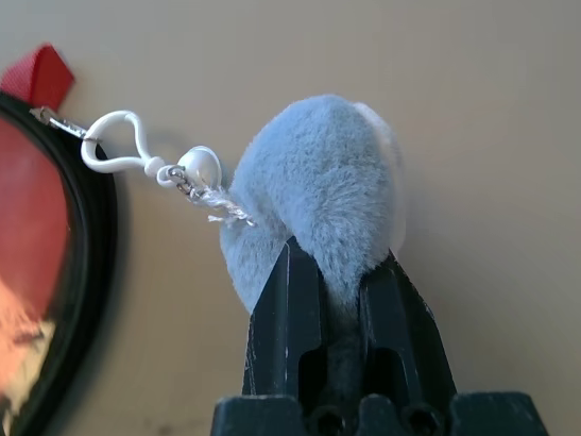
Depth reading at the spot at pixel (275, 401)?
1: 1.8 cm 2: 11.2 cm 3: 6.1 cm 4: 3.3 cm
3
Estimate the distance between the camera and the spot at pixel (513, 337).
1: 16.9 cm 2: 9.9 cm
1
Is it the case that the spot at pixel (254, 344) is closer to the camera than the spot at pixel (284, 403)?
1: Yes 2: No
2
